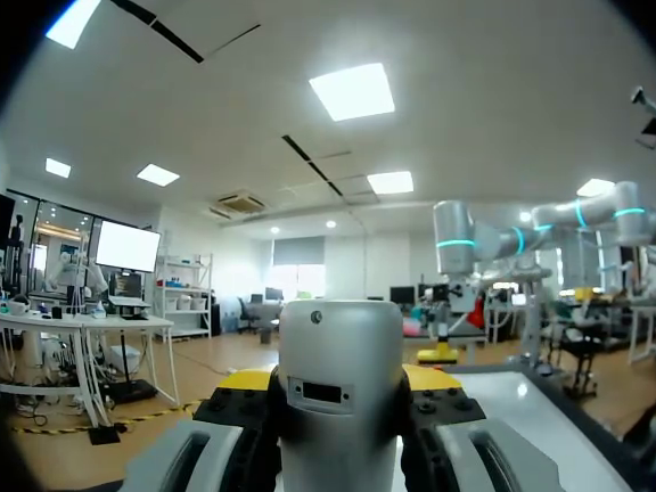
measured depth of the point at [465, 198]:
3.61 meters
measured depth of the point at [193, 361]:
2.67 meters
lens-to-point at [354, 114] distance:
1.97 meters
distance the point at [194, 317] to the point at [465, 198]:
5.74 meters
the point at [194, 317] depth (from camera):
4.40 meters
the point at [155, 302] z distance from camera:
3.62 meters
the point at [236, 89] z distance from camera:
1.66 meters
